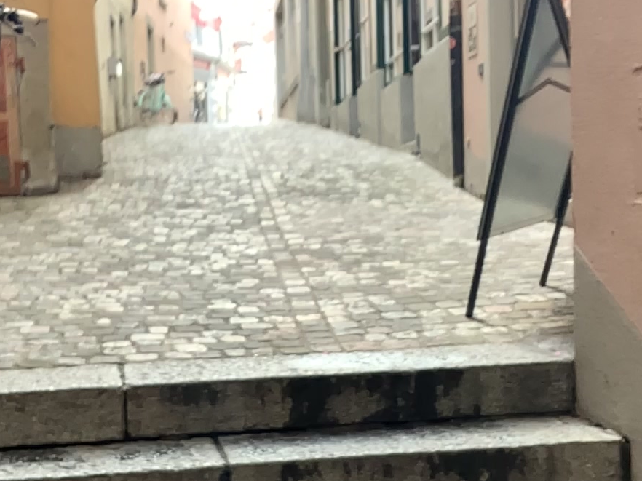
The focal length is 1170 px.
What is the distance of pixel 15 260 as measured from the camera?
469 centimetres

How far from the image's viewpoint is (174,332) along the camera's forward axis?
12.3ft

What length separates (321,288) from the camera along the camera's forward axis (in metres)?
4.29

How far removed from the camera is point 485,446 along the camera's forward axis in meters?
2.91

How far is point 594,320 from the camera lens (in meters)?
3.16

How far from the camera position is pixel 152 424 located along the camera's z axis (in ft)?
10.0

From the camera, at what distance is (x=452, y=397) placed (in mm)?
3338

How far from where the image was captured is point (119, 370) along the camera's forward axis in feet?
10.9

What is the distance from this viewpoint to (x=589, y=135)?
10.2 feet
